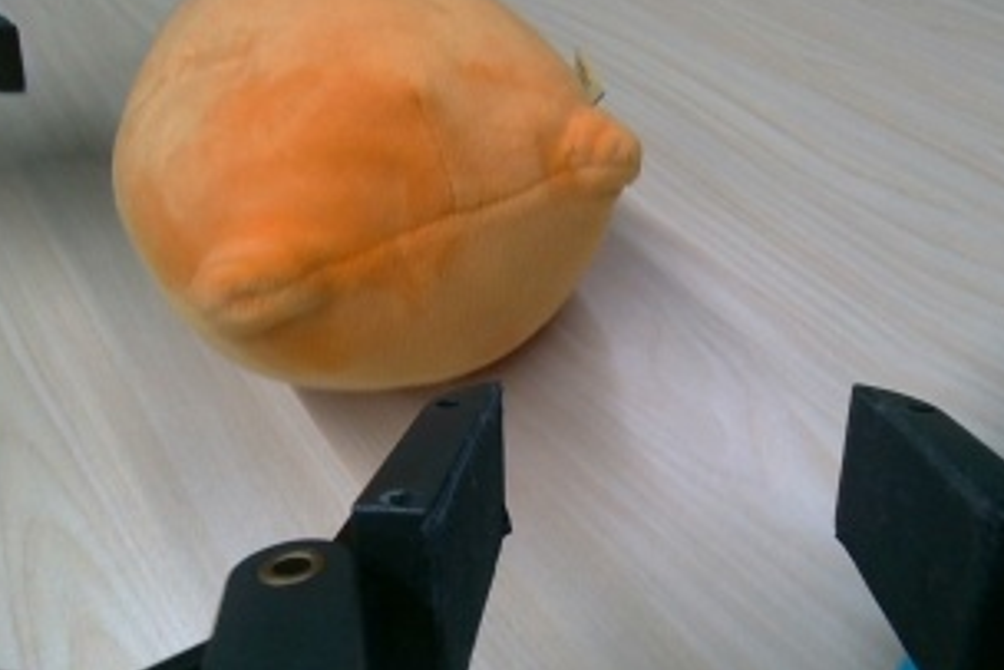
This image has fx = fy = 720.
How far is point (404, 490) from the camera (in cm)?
7.3
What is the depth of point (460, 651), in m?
0.079
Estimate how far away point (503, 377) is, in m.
0.229
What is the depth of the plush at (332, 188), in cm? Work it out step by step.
True span: about 12.3 cm
Opposite edges: (117, 188), (625, 188)
Span in the image = 625 - 117 = 508 px
Distance = focal length * true span / span in the image = 720 * 12.3 / 508 = 17.4 cm
